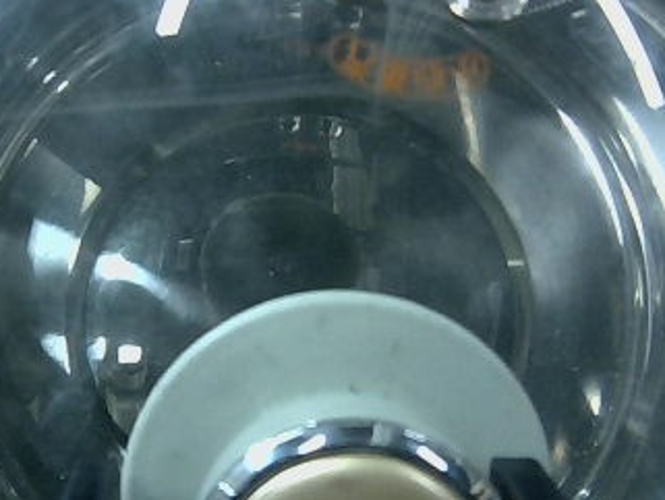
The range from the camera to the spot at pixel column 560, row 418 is 24 cm.
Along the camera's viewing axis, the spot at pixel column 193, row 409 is 15 cm out.
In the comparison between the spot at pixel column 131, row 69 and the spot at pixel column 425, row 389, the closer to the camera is the spot at pixel column 425, row 389.
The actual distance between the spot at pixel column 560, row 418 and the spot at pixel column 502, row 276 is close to 4 cm.
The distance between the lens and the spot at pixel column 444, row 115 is 22 cm.
